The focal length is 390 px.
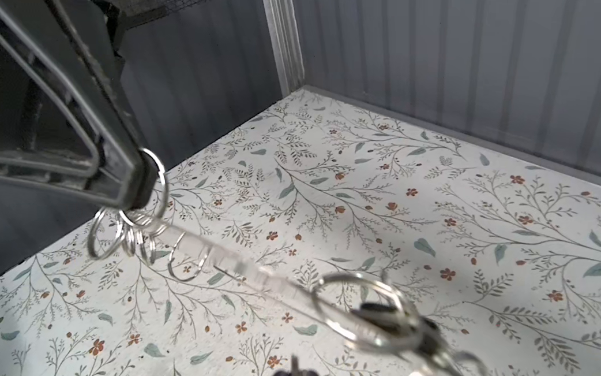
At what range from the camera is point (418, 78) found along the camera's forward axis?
2.307ft

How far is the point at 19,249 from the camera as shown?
673 mm

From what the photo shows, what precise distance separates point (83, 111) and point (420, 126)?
65.0cm

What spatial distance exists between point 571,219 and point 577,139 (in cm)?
13.4

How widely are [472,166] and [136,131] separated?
570 mm

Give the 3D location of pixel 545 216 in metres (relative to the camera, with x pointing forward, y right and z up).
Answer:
(0.499, 0.312, -0.033)

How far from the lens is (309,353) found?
0.42 m

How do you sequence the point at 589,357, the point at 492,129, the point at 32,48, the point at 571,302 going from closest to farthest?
the point at 32,48, the point at 589,357, the point at 571,302, the point at 492,129

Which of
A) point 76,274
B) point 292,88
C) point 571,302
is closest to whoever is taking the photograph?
point 571,302

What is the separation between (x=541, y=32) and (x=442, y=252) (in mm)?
310

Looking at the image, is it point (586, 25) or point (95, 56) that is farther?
point (586, 25)

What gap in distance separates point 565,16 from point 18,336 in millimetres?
799

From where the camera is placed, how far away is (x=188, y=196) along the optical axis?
2.166 ft

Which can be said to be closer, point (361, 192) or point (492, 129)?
point (361, 192)

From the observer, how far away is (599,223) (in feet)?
1.57

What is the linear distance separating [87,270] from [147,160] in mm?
547

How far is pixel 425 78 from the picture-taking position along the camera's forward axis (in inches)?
27.17

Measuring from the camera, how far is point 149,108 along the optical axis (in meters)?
0.74

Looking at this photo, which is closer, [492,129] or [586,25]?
[586,25]

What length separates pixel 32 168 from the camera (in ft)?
0.40

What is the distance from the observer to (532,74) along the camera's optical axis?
0.55m

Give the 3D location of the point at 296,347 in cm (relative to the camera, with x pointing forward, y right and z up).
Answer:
(43.0, -0.6, -16.1)

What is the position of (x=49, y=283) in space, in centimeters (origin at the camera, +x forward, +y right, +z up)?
(56.6, -36.5, -12.8)
